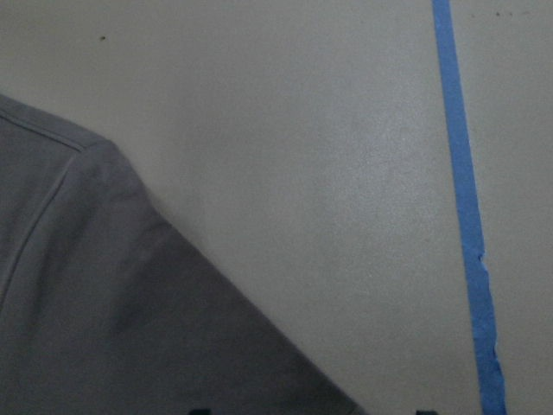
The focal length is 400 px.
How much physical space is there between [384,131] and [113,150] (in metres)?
0.152

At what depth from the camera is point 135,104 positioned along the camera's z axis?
0.242 meters

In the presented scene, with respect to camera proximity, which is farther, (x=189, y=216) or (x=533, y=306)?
(x=189, y=216)

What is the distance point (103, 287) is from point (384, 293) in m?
0.137

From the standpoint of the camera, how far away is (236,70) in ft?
0.798

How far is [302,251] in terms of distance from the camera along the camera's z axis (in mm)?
195

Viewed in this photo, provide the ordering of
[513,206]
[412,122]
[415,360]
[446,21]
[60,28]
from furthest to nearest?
[60,28] → [446,21] → [412,122] → [513,206] → [415,360]

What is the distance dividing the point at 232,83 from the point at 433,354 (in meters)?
0.180

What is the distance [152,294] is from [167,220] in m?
0.038

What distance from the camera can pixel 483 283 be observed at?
0.180m

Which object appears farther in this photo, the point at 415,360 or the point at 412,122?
the point at 412,122

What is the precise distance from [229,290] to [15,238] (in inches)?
4.83

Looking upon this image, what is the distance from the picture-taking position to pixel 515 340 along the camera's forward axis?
170 mm

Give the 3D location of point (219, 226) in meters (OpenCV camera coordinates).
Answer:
(-0.030, 0.011, 0.205)

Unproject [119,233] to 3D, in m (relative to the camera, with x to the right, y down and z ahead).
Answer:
(-0.082, 0.014, 0.209)

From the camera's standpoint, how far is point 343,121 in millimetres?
221

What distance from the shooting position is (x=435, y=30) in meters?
0.238

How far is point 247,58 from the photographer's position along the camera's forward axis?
246mm

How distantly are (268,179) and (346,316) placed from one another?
0.080 m

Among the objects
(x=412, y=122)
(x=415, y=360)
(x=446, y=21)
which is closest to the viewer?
(x=415, y=360)

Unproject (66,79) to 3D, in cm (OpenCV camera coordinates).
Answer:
(-13.5, -8.2, 25.6)

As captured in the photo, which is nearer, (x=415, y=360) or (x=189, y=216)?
(x=415, y=360)

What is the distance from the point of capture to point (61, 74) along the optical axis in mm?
258
